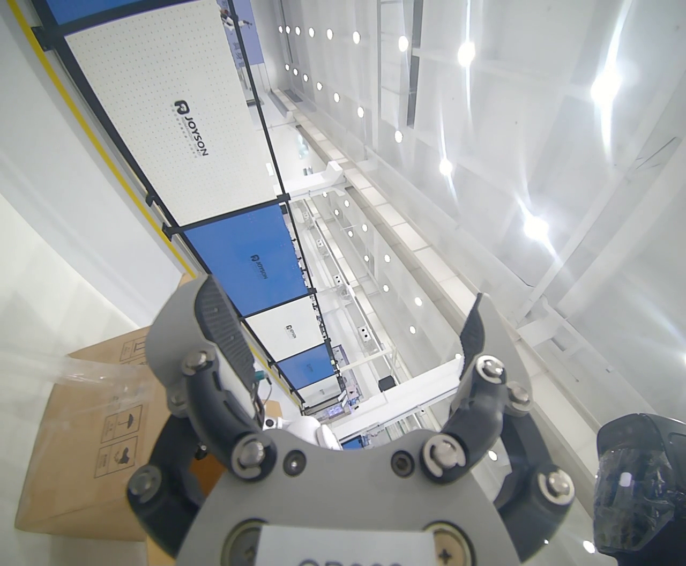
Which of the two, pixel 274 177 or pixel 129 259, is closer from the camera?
pixel 129 259

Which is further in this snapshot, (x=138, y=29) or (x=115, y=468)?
(x=138, y=29)

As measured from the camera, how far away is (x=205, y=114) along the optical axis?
6.067 feet

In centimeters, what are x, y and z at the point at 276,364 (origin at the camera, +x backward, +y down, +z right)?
(-446.0, 143.5, -129.0)

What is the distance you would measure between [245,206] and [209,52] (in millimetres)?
1152

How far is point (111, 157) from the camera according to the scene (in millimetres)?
1758

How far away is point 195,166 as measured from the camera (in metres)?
2.058

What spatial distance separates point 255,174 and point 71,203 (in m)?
1.305

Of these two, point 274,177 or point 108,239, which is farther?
point 274,177

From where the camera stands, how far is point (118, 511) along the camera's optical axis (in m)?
0.236

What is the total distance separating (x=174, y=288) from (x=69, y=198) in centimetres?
99.6

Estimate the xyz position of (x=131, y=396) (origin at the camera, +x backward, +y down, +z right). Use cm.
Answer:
(-30.9, 14.4, -27.7)

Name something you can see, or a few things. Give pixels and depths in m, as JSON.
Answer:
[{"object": "cardboard box", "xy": [91, 429], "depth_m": 0.287}]

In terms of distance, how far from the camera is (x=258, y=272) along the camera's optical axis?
300.6 centimetres

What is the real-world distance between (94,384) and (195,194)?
2.321 metres

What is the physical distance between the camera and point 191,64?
1.630m

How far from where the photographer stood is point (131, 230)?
1.765 meters

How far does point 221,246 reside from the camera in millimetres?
2621
